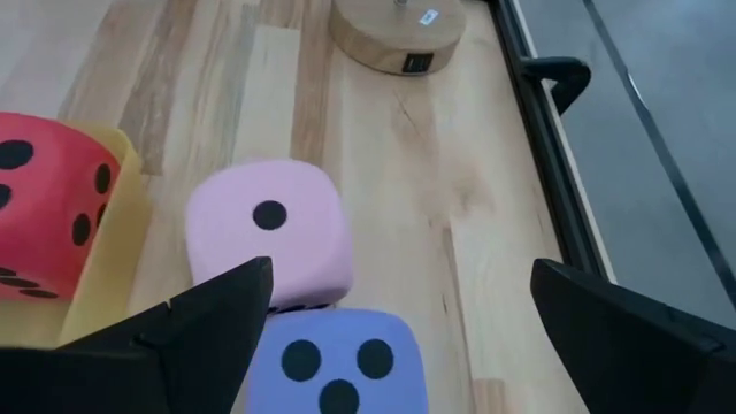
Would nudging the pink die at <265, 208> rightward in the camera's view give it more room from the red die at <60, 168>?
Yes
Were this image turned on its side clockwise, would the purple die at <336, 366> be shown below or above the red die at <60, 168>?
Below
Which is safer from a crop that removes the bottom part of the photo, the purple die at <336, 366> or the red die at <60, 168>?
The red die
